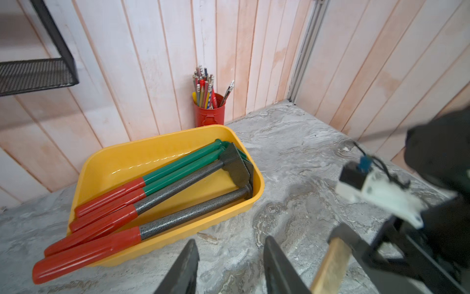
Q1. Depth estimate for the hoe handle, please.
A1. The camera is 0.237 m from the hoe handle.

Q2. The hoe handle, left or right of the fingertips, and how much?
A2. It's 0.145 m right.

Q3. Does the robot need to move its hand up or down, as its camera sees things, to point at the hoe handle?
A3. Move down in the image.

